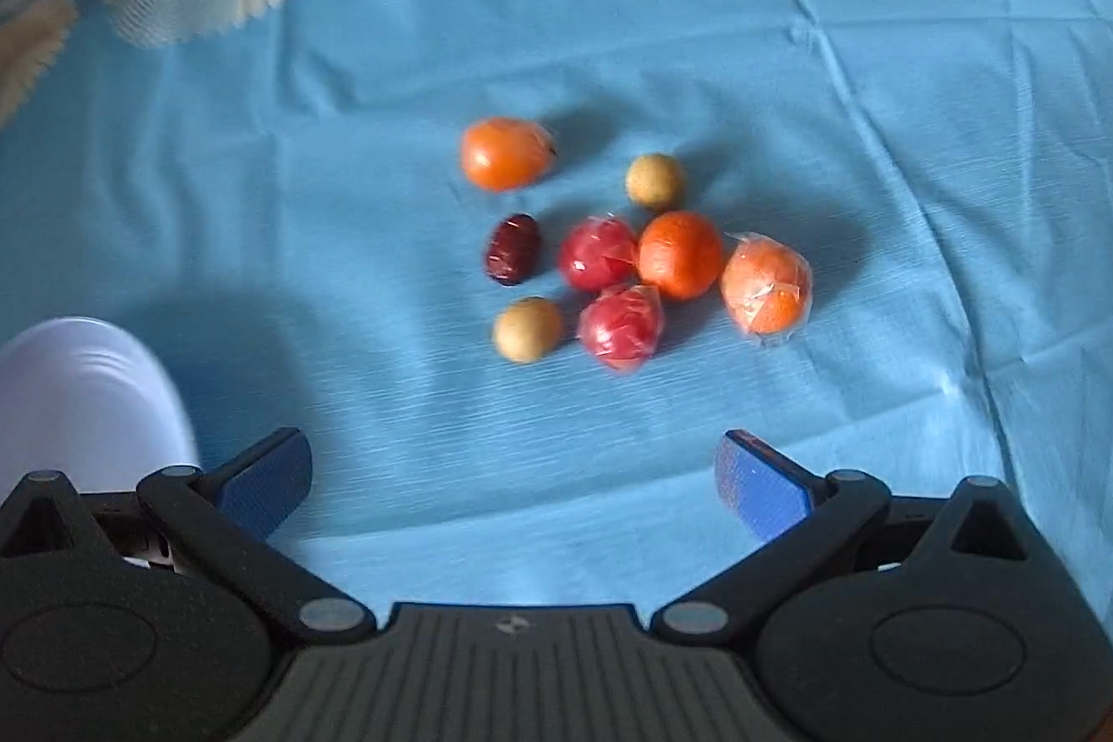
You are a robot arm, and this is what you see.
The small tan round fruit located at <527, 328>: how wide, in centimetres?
2.9 cm
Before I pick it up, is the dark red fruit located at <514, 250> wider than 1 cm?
Yes
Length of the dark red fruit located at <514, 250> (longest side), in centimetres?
3.2 cm
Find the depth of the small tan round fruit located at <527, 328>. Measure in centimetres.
24.4 cm
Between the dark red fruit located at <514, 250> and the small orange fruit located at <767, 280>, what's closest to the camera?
The small orange fruit
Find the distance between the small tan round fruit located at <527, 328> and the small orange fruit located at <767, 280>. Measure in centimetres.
9.6 cm
